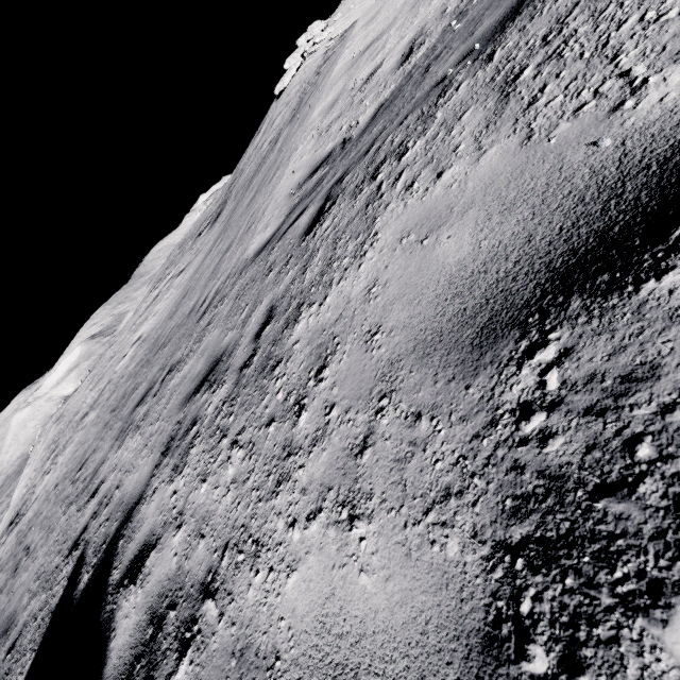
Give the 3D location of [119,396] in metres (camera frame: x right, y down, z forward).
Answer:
(-7.33, 1.89, 11.30)

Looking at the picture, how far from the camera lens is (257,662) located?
135 centimetres

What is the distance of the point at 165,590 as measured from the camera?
225 cm

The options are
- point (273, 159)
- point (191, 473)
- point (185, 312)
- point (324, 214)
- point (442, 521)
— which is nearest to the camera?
point (442, 521)

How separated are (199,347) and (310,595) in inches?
189

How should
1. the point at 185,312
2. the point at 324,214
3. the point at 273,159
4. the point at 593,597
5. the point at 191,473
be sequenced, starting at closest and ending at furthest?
the point at 593,597 → the point at 191,473 → the point at 324,214 → the point at 185,312 → the point at 273,159

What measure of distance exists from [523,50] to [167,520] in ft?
13.6

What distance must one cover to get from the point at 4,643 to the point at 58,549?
1.21m

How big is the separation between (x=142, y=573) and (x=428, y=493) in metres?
2.76

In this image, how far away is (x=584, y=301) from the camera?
102 cm

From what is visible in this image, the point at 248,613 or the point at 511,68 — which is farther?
the point at 511,68

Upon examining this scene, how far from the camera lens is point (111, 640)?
2.47 meters

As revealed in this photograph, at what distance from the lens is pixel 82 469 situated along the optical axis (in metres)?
8.73

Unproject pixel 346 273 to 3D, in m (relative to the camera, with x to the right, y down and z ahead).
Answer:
(0.05, -0.47, 2.39)

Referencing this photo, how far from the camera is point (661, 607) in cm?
64

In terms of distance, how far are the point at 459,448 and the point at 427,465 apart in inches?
5.2

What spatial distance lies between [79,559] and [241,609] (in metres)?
4.49

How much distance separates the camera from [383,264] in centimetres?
206

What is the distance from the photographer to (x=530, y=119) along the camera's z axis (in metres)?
1.62

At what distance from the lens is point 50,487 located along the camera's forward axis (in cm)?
1275

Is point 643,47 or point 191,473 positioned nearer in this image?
point 643,47

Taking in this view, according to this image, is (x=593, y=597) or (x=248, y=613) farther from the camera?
(x=248, y=613)

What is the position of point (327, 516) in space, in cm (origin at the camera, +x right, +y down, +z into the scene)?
(-5, 74, 143)
